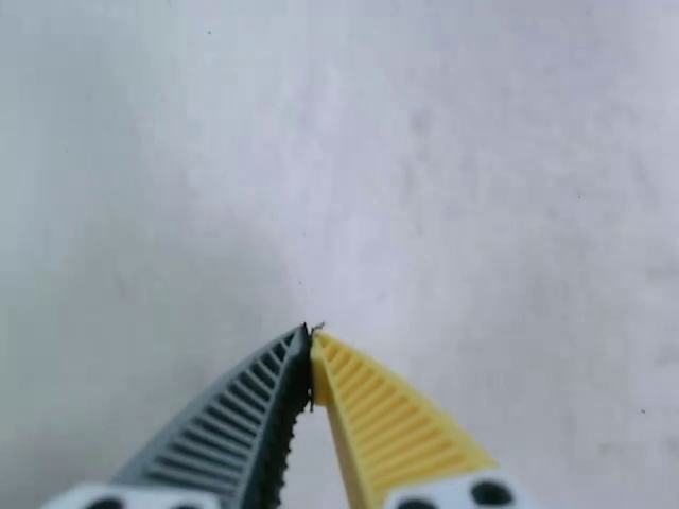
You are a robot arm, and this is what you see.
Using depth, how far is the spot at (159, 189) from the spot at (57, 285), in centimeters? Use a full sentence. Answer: Taking depth into account, the spot at (159, 189) and the spot at (57, 285) are 4.9 centimeters apart.
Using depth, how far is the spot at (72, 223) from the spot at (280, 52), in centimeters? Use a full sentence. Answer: Taking depth into account, the spot at (72, 223) and the spot at (280, 52) are 10.0 centimeters apart.
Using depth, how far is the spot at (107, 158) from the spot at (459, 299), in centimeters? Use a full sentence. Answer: Taking depth into account, the spot at (107, 158) and the spot at (459, 299) are 13.9 centimeters apart.
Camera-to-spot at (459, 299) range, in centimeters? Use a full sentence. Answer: Relative to the camera, the spot at (459, 299) sits at a depth of 16.7 centimeters.
